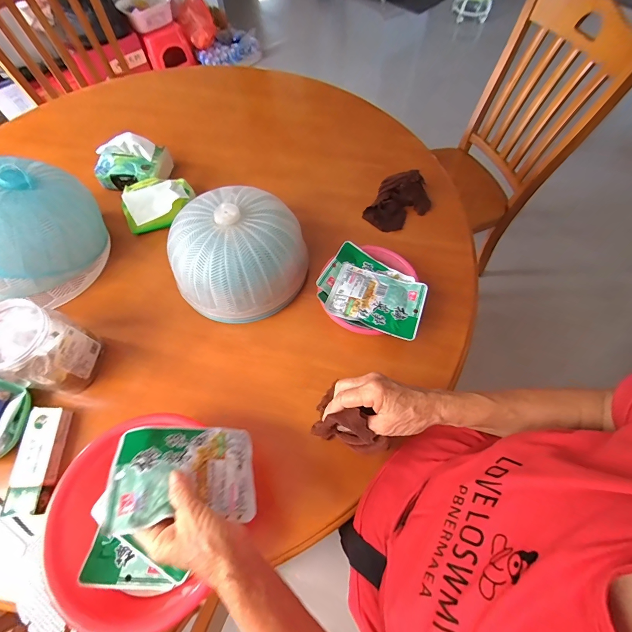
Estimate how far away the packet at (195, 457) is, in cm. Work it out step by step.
Edges: (103, 494), (256, 494)
Actual size ≈ 17.3 cm
Size in the image = 256 - 103 = 153 px
Focal length ≈ 330 px
Depth = focal length × actual size / size in the image = 330 × 17.3 / 153 = 37.3 cm
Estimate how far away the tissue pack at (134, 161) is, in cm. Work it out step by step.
Edges: (95, 166), (173, 166)
Actual size ≈ 17.4 cm
Size in the image = 173 - 95 = 78 px
Depth = focal length × actual size / size in the image = 330 × 17.4 / 78 = 73.6 cm
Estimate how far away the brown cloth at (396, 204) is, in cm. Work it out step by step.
Edges: (363, 218), (424, 179)
Actual size ≈ 15.1 cm
Size in the image = √((424 - 363)² + (218 - 179)²) = 72 px
Depth = focal length × actual size / size in the image = 330 × 15.1 / 72 = 69.2 cm
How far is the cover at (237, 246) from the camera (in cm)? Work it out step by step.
Edges: (167, 254), (308, 254)
Actual size ≈ 24.9 cm
Size in the image = 308 - 167 = 141 px
Depth = focal length × actual size / size in the image = 330 × 24.9 / 141 = 58.3 cm
